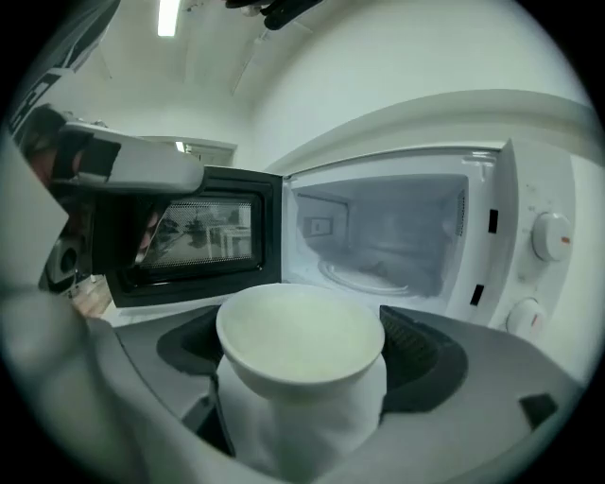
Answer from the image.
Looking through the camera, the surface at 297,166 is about 114.8 cm away.
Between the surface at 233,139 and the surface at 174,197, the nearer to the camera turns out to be the surface at 174,197.
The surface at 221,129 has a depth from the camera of 157.1 cm.
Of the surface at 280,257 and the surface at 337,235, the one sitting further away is the surface at 337,235.
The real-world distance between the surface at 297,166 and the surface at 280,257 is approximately 108.7 cm.
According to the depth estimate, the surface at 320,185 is 23.7 cm from the camera.
